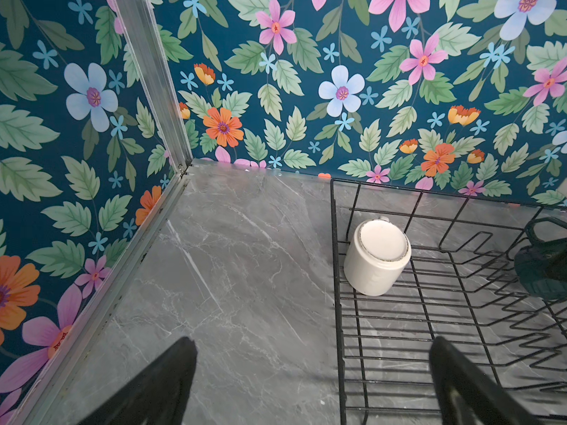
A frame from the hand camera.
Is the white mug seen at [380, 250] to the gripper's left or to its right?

right

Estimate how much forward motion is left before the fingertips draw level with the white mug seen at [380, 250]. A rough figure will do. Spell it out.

twenty-one centimetres

